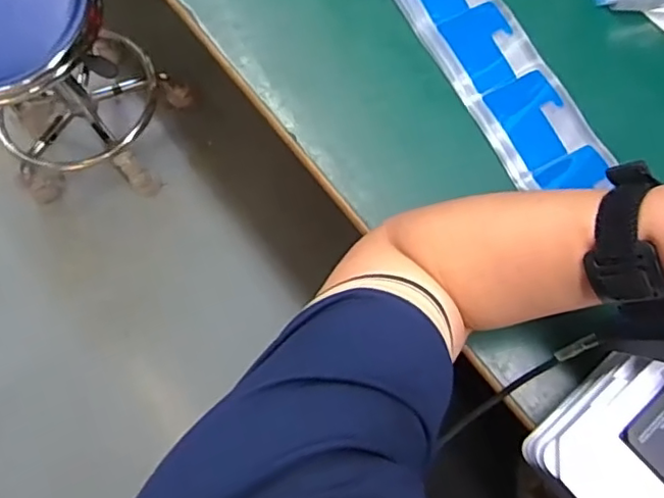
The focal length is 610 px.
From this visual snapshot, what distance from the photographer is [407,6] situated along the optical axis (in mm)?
503

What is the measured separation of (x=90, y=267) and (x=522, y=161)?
107.6cm

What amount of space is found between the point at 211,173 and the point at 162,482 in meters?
1.115

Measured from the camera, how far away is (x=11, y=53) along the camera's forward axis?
3.283 feet

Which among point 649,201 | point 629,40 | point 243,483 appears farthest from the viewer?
point 629,40

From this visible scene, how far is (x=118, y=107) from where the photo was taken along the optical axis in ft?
4.597

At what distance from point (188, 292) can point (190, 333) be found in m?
0.080

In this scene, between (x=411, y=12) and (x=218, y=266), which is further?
(x=218, y=266)

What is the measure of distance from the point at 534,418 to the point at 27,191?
1199 millimetres

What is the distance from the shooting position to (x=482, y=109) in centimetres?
46.9

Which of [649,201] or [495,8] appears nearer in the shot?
[649,201]

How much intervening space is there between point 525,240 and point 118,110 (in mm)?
1260

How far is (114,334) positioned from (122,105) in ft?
1.629

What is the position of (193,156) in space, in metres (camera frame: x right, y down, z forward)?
(-0.277, -0.192, 1.302)

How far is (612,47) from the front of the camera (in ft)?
1.576

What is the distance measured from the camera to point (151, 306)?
1282 millimetres

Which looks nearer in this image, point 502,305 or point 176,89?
point 502,305

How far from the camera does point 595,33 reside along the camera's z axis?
0.484 meters

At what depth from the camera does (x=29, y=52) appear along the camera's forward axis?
1000 mm

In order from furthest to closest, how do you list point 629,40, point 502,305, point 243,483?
point 629,40
point 502,305
point 243,483

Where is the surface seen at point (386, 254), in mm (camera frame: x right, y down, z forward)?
(34, 3, 369)

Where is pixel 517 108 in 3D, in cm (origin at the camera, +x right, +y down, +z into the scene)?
(14.7, -11.1, 46.4)

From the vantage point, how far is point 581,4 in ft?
1.596
